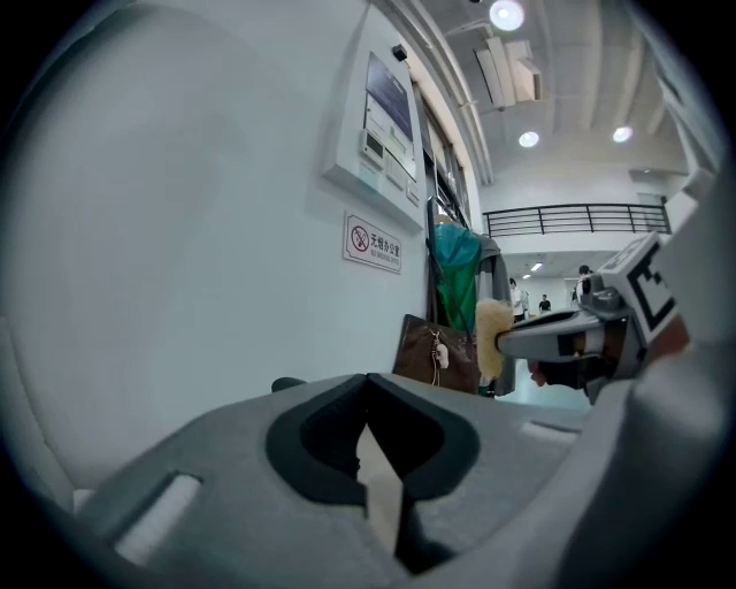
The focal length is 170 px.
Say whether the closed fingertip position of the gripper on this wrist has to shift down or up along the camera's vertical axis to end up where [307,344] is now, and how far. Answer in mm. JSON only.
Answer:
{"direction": "down", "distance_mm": 45}

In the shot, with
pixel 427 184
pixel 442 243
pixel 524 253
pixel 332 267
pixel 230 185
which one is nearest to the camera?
pixel 230 185

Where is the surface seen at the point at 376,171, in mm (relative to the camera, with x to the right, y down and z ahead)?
(24, -308, 393)

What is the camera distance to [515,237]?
155.39 inches

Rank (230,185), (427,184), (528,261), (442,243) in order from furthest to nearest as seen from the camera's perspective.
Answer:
(528,261)
(427,184)
(442,243)
(230,185)

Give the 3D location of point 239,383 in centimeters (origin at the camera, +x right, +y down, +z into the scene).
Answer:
(-19.1, 13.8, 20.9)

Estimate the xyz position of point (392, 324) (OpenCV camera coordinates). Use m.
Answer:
(0.078, 0.101, 0.522)

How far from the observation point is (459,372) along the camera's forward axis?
508mm

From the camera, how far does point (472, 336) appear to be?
57.6cm

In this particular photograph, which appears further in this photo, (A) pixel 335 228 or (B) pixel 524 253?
(B) pixel 524 253

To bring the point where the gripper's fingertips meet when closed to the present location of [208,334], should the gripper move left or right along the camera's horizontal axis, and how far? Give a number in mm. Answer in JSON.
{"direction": "left", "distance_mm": 220}

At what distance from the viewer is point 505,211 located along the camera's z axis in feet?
13.31

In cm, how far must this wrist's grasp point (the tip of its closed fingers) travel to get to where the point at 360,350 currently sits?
31.9

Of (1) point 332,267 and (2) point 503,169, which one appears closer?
(1) point 332,267

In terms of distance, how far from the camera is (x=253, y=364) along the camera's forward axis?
0.23 metres

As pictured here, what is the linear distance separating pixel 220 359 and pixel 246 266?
0.14 m

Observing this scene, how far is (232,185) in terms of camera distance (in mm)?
197

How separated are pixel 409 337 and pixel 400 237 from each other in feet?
1.10

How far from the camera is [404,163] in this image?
0.51 meters

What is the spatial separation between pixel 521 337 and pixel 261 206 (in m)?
0.38

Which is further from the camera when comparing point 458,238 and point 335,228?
point 458,238

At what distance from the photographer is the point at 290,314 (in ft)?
0.93

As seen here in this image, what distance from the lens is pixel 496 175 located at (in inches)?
163.48

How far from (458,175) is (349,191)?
174.32 inches

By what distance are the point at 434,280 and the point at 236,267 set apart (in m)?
0.61

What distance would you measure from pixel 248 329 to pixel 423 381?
483mm

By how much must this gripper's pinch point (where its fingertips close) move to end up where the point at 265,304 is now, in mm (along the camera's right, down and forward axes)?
(-168, -34, 139)
